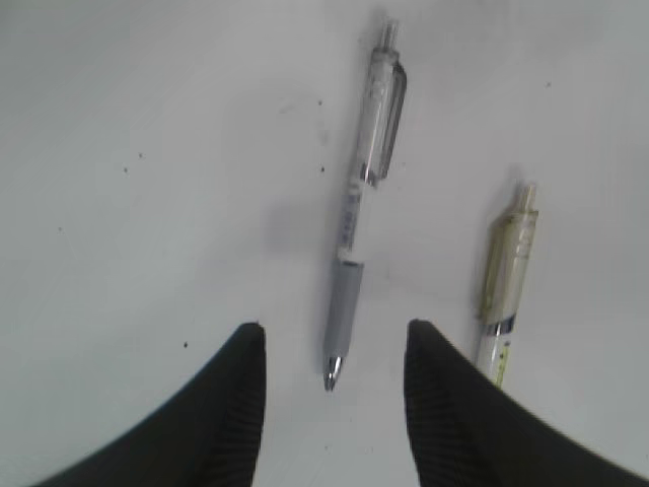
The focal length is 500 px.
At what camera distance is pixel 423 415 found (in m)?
0.100

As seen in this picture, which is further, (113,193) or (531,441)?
(113,193)

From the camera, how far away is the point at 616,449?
220 mm

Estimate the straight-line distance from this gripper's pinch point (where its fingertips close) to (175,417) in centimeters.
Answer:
4.9

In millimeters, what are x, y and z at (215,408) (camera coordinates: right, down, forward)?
(-18, 30, 82)

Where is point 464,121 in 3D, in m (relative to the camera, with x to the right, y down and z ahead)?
(0.057, -0.043, 0.204)

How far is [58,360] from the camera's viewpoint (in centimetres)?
21.5

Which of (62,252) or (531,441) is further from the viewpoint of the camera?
(62,252)

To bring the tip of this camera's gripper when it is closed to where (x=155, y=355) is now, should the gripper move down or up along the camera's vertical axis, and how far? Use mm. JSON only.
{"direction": "down", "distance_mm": 24}

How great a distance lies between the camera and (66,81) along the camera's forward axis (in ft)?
0.665

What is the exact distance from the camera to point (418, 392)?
103 millimetres

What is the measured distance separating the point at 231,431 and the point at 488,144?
0.524 feet

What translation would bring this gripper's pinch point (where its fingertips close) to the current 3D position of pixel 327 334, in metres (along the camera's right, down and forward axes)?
(-0.001, 0.013, 0.088)

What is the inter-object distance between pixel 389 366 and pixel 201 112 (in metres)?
0.133

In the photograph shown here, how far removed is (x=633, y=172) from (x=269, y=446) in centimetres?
19.2

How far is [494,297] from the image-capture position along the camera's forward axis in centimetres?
20.4

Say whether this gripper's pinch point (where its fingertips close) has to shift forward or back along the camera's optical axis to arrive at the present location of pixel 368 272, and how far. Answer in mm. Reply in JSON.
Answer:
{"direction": "forward", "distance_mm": 90}

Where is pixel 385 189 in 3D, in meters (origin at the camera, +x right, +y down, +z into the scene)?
(0.025, -0.015, 0.207)

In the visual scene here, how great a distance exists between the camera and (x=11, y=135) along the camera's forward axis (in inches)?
8.08

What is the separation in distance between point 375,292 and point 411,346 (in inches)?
4.11

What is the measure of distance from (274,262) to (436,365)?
12.4cm

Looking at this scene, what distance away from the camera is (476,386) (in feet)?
0.287

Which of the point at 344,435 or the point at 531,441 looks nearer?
the point at 531,441

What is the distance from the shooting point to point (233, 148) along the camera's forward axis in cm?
20.5

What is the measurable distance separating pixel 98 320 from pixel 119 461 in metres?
0.162
